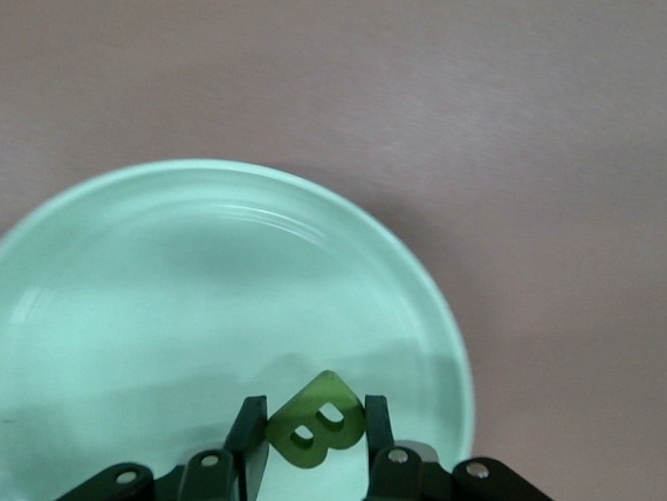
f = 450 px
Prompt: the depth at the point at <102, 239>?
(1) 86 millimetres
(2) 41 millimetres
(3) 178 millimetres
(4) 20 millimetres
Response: (3)

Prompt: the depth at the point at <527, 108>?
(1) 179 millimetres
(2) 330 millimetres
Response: (1)

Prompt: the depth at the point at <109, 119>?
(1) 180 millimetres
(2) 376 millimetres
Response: (1)

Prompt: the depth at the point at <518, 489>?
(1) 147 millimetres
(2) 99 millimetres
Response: (2)

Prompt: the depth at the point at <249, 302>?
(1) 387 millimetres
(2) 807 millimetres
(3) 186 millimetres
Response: (3)

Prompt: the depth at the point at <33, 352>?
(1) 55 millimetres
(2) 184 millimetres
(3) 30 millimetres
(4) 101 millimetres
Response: (2)

